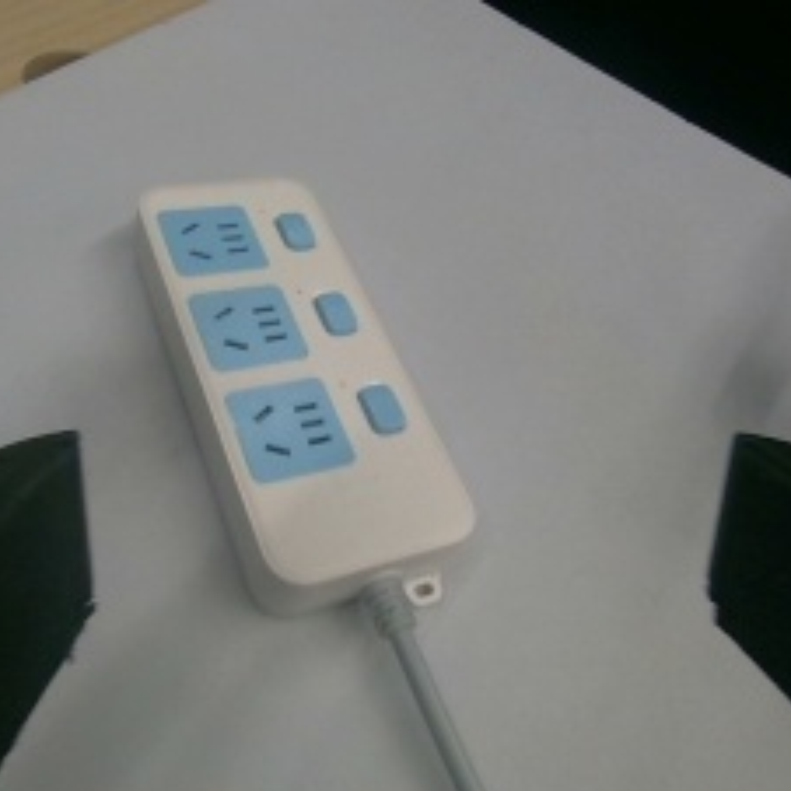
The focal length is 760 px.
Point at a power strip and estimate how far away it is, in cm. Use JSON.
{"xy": [344, 502], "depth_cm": 23.0}
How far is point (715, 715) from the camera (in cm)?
25.3
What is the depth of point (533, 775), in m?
0.228
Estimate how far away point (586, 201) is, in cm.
39.2
